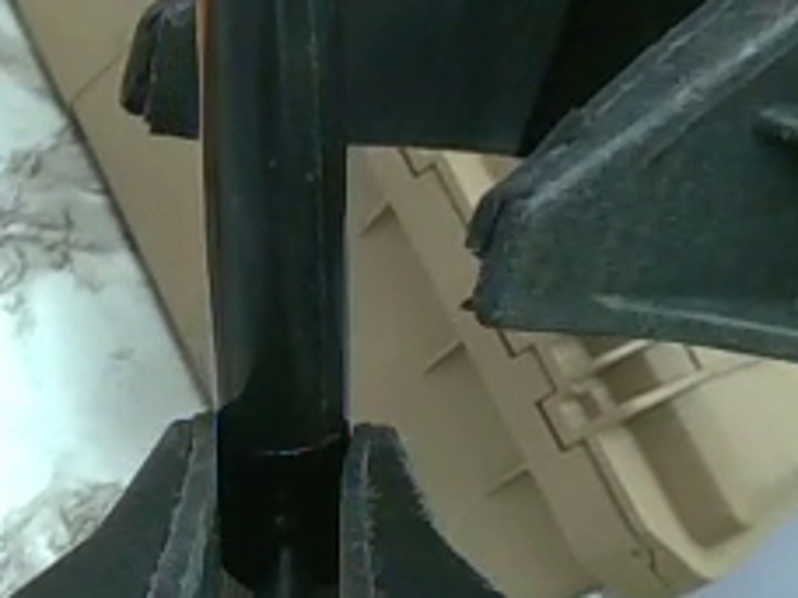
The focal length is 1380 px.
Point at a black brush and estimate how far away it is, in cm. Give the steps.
Pixel: (274, 145)
Endpoints: (213, 253), (346, 252)
Span in pixels = √((346 - 213)² + (253 - 252)²) = 133 px
Physical span ≈ 1.3 cm
Distance from the camera = focal length × physical span / span in pixels = 1380 × 1.3 / 133 = 13.5 cm
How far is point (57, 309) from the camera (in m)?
0.600
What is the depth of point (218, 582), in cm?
12.0
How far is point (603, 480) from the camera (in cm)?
49.3
